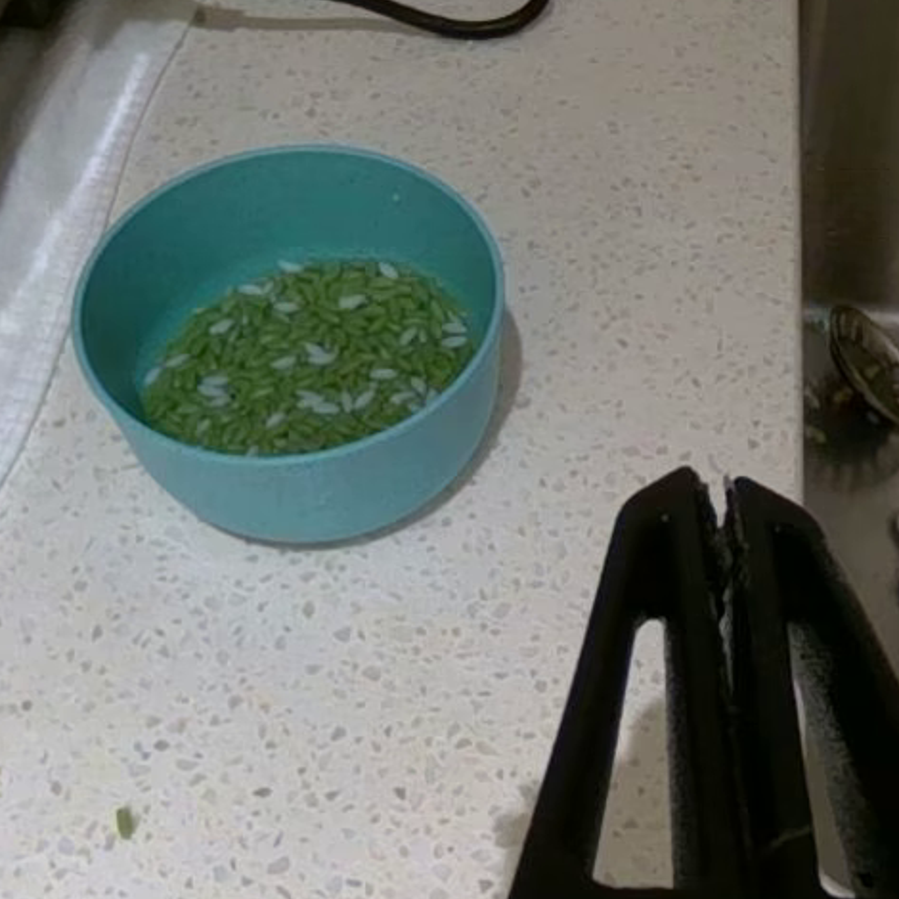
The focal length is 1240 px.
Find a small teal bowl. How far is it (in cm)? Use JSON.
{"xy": [276, 207], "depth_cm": 36.2}
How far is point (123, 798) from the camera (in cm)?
31.3
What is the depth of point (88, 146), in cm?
42.4
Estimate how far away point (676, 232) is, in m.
0.413
